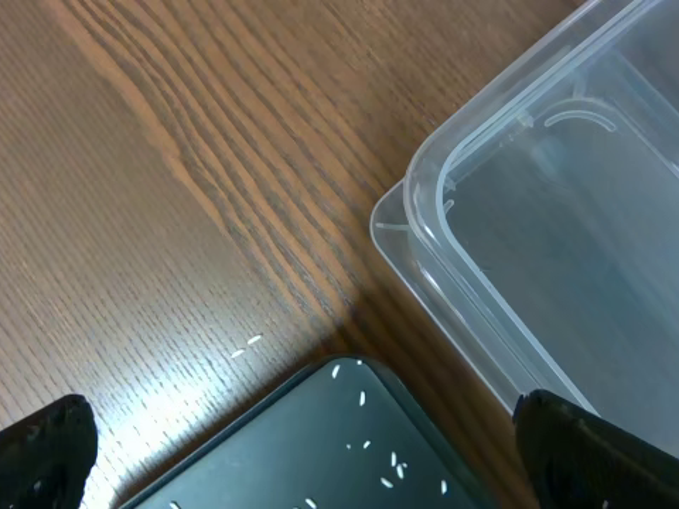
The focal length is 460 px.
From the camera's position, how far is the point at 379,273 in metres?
0.222

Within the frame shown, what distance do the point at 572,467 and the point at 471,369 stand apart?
152mm

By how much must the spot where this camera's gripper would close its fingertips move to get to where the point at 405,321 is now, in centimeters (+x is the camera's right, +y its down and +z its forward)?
(4.0, -0.2, 12.6)

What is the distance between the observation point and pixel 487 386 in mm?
220

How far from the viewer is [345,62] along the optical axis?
228mm

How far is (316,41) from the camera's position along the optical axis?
0.228 m

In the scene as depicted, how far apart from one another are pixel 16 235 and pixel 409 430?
0.218 metres

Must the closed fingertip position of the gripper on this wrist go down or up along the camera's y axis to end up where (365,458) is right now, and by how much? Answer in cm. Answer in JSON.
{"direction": "down", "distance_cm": 6.2}

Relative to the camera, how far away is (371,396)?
0.217 meters

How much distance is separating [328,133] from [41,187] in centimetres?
14.9

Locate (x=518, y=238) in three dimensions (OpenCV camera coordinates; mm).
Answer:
(83, -8, 223)

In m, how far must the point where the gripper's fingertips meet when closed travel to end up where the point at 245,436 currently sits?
0.136

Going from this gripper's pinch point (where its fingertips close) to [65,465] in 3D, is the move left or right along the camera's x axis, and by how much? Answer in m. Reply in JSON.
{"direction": "left", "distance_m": 0.042}

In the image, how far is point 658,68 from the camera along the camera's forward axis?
227 mm

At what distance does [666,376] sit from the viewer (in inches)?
8.64

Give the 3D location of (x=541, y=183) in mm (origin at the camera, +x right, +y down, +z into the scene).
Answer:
(94, -34, 224)

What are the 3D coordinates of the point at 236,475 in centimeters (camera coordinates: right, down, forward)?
(-4.9, 10.5, 21.4)

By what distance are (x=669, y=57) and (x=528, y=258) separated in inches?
4.56

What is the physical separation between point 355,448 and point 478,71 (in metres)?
0.190

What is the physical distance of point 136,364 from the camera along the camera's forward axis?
8.62 inches

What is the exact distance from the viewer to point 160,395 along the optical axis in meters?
0.218

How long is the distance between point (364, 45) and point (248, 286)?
0.132 m
